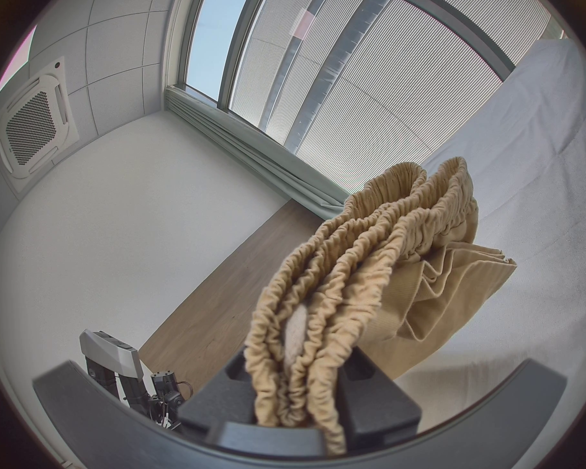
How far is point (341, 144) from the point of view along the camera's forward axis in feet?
3.29

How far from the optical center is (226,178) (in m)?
1.29

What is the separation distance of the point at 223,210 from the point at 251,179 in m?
0.41

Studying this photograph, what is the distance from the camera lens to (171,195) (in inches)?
41.31

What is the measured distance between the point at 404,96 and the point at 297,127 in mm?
739

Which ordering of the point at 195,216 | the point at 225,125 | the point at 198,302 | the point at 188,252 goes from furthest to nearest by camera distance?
the point at 225,125
the point at 195,216
the point at 188,252
the point at 198,302

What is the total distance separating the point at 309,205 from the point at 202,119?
1.33 meters

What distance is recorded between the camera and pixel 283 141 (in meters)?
1.23

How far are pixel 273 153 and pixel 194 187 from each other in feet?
2.13

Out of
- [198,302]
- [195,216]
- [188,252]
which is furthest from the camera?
[195,216]

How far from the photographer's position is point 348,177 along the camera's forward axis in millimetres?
1111

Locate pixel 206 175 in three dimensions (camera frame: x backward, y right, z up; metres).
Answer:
(-1.238, -0.713, 0.482)

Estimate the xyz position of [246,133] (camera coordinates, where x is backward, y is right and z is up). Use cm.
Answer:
(-117.1, -37.6, 79.0)

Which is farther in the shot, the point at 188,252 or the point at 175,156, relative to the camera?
the point at 175,156

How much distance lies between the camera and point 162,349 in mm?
593

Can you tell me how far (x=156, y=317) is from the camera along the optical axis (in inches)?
26.11

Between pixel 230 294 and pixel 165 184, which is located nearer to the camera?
pixel 230 294

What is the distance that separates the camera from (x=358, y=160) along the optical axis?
100.6 cm

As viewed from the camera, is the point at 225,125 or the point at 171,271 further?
the point at 225,125

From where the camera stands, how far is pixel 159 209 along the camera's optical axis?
0.97 meters

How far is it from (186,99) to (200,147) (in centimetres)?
58.6

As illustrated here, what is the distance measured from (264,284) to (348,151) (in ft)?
3.30

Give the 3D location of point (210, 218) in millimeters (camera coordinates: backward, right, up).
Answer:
(-1075, -564, 107)
